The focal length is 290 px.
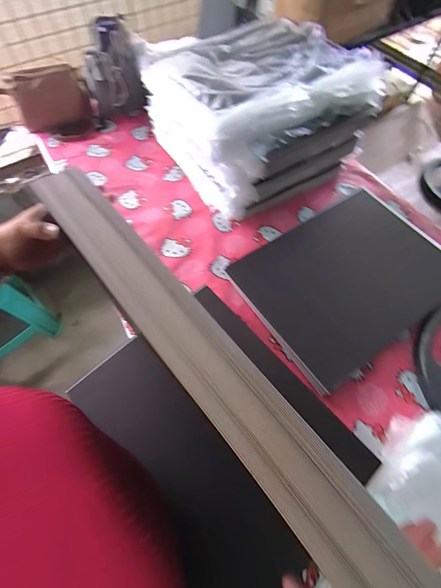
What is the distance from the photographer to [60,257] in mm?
1551

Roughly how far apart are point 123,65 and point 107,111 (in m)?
0.186

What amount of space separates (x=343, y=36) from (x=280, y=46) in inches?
14.73

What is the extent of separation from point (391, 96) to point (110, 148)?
4.265 feet

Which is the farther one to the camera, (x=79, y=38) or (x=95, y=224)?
(x=79, y=38)

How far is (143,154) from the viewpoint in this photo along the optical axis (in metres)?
0.995

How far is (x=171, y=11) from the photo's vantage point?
1.104m

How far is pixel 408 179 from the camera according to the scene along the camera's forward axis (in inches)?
54.95

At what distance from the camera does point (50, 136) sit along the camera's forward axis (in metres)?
1.039

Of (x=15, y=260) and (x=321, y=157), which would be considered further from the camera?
(x=15, y=260)

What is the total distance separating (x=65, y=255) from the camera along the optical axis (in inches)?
61.19

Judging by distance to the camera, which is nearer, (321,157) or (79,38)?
(321,157)

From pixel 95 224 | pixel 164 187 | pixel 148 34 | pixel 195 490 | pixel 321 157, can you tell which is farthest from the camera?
pixel 148 34

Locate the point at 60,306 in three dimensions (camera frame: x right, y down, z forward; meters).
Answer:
(-0.827, 0.064, 1.508)

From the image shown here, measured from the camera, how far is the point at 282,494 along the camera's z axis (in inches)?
7.84

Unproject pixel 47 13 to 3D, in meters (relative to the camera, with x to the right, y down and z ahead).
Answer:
(-0.548, -0.891, 0.923)

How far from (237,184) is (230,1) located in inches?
34.42

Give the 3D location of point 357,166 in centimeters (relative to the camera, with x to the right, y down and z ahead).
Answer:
(45.5, -42.1, 96.4)

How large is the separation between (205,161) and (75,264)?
108.1cm

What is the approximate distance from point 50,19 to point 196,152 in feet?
2.246

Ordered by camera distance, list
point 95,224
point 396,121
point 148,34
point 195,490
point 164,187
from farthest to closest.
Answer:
point 396,121 → point 148,34 → point 164,187 → point 195,490 → point 95,224

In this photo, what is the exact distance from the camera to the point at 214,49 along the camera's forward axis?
808mm

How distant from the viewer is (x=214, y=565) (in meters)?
0.519
